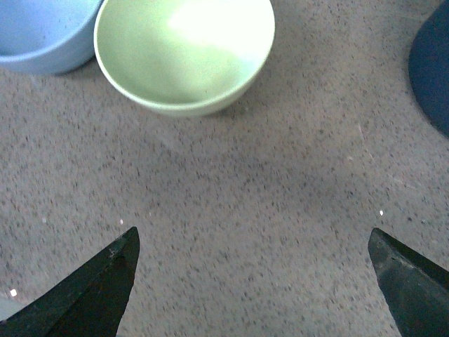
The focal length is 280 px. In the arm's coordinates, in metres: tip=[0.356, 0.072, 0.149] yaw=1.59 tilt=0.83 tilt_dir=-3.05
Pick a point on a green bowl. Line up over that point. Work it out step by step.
Green bowl: at (183, 57)
Spot straight below the gripper: (245, 248)
Offset right in the picture ≈ -0.058 m
Offset up in the picture ≈ 0.171 m
Picture right, in the arm's axes = (cos(yaw), sin(yaw)) = (cos(1.59), sin(1.59)) = (-0.019, 1.000)
Picture up, in the arm's axes = (-sin(yaw), cos(yaw)) = (-1.000, -0.019)
Move = offset right * picture right + offset up * picture up = -0.058 * (-0.019, 1.000) + 0.171 * (-1.000, -0.019) = (-0.170, -0.061) m
Goal = tip + move = (0.356, 0.072) + (-0.170, -0.061) = (0.186, 0.011) m
Length of the move = sqrt((-0.170)^2 + (-0.061)^2) = 0.181 m
Lined up before moving (within 0.02 m)? 0.181 >= 0.02, so no
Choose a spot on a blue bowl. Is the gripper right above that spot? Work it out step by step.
Blue bowl: at (45, 34)
Spot straight below the gripper: (245, 248)
Offset right in the picture ≈ -0.198 m
Offset up in the picture ≈ 0.202 m
Picture right, in the arm's axes = (cos(yaw), sin(yaw)) = (cos(1.59), sin(1.59)) = (-0.019, 1.000)
Picture up, in the arm's axes = (-sin(yaw), cos(yaw)) = (-1.000, -0.019)
Move = offset right * picture right + offset up * picture up = -0.198 * (-0.019, 1.000) + 0.202 * (-1.000, -0.019) = (-0.198, -0.202) m
Goal = tip + move = (0.356, 0.072) + (-0.198, -0.202) = (0.158, -0.130) m
Length of the move = sqrt((-0.198)^2 + (-0.202)^2) = 0.283 m
Lined up (within 0.02 m)? 0.283 >= 0.02, so no
